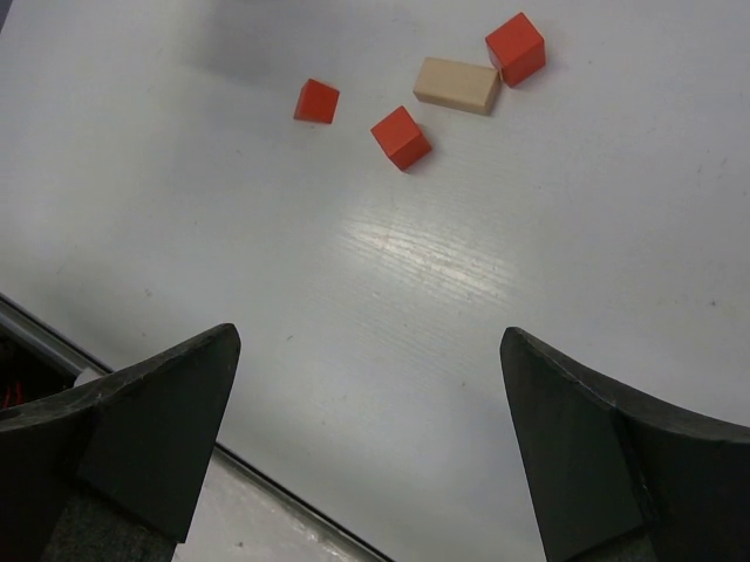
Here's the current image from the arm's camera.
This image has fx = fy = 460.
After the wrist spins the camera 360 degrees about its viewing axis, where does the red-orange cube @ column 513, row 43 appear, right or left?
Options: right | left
right
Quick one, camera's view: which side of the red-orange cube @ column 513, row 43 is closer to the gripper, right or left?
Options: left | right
left
